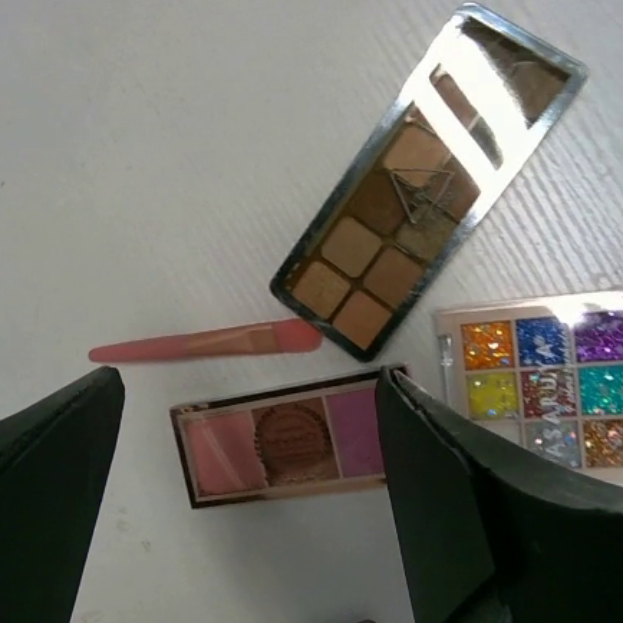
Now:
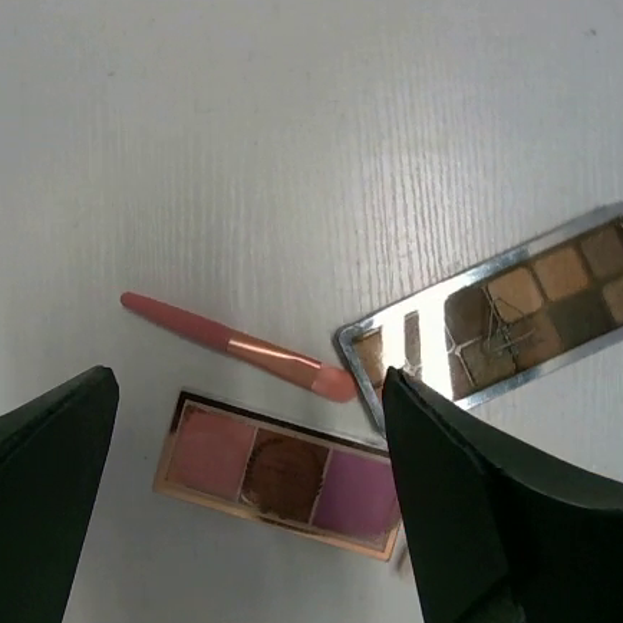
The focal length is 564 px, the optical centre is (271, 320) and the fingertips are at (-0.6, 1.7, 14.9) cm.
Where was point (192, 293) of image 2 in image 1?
[144, 322]
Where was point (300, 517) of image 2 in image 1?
[327, 474]
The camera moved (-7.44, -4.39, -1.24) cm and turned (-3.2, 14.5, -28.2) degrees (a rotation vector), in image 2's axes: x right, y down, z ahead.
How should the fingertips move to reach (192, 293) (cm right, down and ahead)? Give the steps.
In image 1: (144, 322)
Lens distortion: small
Without the rotation = (144, 322) rotated by (3.2, -14.5, 28.2) degrees = (11, 187)
Disparity in x = 11 - 192 = -181 px
Pixels from centre = 11 - 271 = -260 px
Depth = (focal length · move right - pixels from centre · move ahead) / disparity = (564 · (-7.44) - (-260) · (-1.24)) / (-181) = (-4196.16 - 322.4) / (-181) = -4518.56 / (-181) = 25.0 cm
Right of the camera = (x - centre x) · depth / focal length = (192 - 271) · 25.0 / 564 = -3.5 cm
Down from the camera = (y - centre y) · depth / focal length = (293 - 320) · 25.0 / 564 = -1.2 cm
From the fingertips = (right, down, depth) - fingertips = (-3.5, -1.2, 25.0) - (-0.6, 1.7, 14.9) = (-2.9, -2.9, 10.1) cm
Would closing now pinch that exact spot? no
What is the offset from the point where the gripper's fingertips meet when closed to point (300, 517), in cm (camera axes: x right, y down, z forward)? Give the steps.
In image 1: (327, 474)
Lens distortion: small
Without the rotation = (327, 474) rotated by (3.2, -14.5, 28.2) degrees = (116, 418)
Disparity in x = 116 - 300 = -184 px
Pixels from centre = 116 - 271 = -155 px
Depth = (focal length · move right - pixels from centre · move ahead) / disparity = (564 · (-7.44) - (-155) · (-1.24)) / (-184) = (-4196.16 - 192.2) / (-184) = -4388.36 / (-184) = 23.8 cm
Right of the camera = (x - centre x) · depth / focal length = (300 - 271) · 23.8 / 564 = 1.2 cm
Down from the camera = (y - centre y) · depth / focal length = (517 - 320) · 23.8 / 564 = 8.3 cm
From the fingertips = (right, down, depth) - fingertips = (1.2, 8.3, 23.8) - (-0.6, 1.7, 14.9) = (1.8, 6.6, 8.9) cm
Would closing now pinch that exact spot? no
